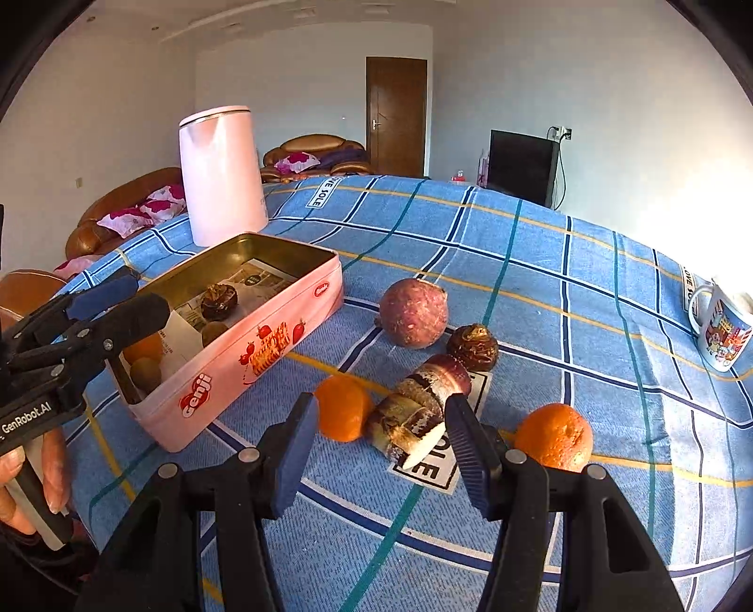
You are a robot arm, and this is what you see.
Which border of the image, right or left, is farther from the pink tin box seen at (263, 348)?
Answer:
right
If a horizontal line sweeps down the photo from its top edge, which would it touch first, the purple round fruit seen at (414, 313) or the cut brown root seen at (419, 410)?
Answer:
the purple round fruit
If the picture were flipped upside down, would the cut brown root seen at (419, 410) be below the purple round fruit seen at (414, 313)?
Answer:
no
